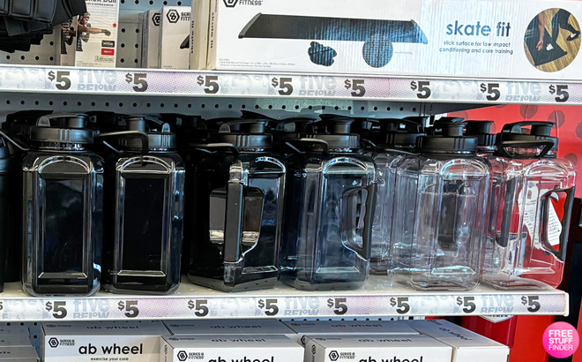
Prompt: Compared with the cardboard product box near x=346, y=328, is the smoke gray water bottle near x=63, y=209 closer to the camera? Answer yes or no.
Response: yes

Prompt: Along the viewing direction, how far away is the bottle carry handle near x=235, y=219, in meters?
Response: around 1.28 m

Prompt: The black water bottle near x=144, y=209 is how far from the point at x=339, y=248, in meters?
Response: around 0.30 m

